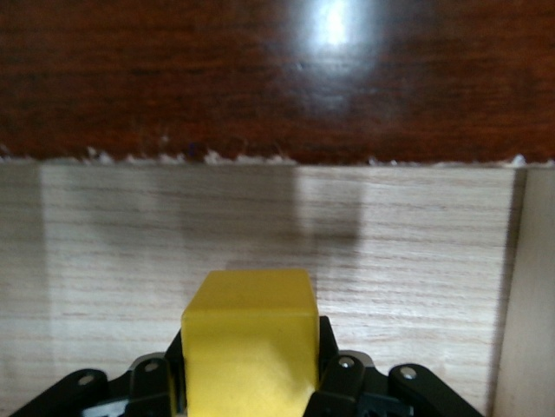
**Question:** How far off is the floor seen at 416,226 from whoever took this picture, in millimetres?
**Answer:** 170 mm.

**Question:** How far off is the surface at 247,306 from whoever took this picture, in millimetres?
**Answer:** 118 mm.

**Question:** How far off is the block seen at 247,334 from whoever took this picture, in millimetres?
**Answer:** 114 mm.

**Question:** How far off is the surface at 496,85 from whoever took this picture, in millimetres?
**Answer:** 75 mm.

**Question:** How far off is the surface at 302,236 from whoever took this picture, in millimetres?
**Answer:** 170 mm.

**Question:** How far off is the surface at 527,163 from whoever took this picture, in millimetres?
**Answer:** 76 mm.

